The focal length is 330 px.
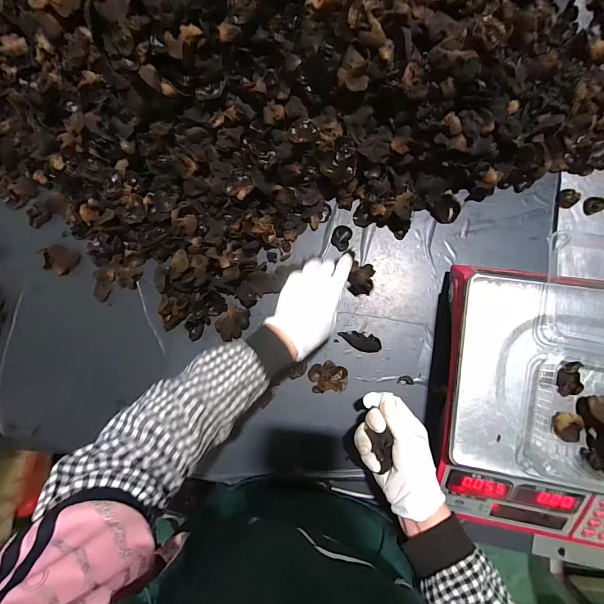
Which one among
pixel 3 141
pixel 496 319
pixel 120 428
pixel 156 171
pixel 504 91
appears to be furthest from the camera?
pixel 3 141

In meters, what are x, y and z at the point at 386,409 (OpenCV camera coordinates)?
(0.104, 0.132, 0.412)

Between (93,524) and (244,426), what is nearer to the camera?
(93,524)

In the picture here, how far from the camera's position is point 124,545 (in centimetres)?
24.5

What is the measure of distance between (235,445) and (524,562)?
1153 millimetres

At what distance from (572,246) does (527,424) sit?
279mm

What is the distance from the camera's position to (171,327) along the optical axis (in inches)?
21.08

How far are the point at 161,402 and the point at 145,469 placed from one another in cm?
6.3

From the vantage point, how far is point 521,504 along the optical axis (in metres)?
0.406

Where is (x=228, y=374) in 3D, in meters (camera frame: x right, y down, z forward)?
(-0.081, 0.079, 0.367)

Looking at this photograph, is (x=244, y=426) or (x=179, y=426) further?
(x=244, y=426)

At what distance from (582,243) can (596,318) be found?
6.53 inches

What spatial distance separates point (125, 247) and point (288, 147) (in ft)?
1.002

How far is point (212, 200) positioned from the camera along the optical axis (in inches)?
20.49

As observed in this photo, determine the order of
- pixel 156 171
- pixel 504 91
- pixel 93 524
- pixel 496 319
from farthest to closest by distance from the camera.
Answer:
pixel 156 171
pixel 504 91
pixel 496 319
pixel 93 524

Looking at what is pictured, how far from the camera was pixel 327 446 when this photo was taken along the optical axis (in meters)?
0.497

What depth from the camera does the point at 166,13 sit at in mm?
392

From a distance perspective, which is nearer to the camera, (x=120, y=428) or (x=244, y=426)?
(x=120, y=428)

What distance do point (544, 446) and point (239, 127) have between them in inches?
22.47

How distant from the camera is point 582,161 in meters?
0.479

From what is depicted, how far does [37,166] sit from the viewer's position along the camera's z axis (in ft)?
1.923

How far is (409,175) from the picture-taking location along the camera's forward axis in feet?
1.658

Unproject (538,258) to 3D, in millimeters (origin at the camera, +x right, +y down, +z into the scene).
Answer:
(344, -63, 487)
